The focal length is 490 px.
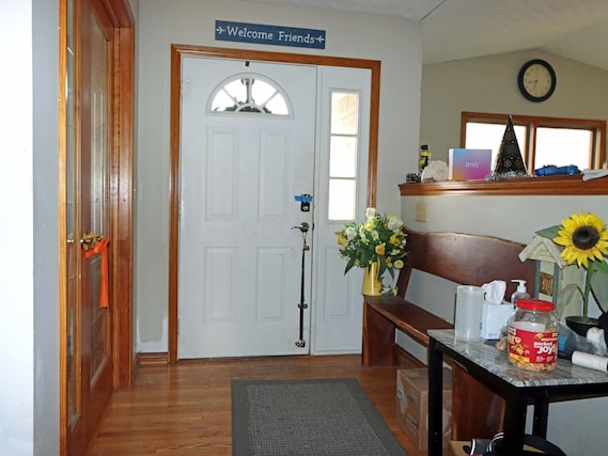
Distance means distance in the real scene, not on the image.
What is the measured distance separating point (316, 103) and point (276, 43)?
479 millimetres

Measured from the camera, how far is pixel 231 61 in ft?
10.7

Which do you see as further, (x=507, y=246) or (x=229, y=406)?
(x=229, y=406)

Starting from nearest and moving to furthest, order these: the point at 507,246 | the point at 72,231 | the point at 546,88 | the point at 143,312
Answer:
the point at 72,231 < the point at 507,246 < the point at 143,312 < the point at 546,88

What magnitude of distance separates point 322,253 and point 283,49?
143 centimetres

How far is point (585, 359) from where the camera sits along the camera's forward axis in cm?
146

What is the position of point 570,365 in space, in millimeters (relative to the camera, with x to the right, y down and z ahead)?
(810, 420, 1478)

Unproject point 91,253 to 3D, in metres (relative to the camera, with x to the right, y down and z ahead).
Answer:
(-0.92, 0.11, 2.12)

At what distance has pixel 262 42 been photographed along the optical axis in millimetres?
3281

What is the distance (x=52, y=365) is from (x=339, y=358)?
2.39m

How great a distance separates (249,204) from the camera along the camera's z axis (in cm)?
337

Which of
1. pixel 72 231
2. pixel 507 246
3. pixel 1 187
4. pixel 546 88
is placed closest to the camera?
pixel 1 187

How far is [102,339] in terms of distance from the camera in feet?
8.44

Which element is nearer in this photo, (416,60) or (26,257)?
(26,257)

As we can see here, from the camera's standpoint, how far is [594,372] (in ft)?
4.67

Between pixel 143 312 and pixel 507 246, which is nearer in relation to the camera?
pixel 507 246

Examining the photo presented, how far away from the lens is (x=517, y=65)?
5471mm

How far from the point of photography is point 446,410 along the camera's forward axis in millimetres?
2240

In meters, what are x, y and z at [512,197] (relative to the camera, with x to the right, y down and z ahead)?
(0.96, -0.14, 2.25)

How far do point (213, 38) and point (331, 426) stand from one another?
249 cm

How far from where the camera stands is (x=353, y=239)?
3.21 meters

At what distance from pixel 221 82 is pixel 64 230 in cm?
207

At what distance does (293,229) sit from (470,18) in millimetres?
2286
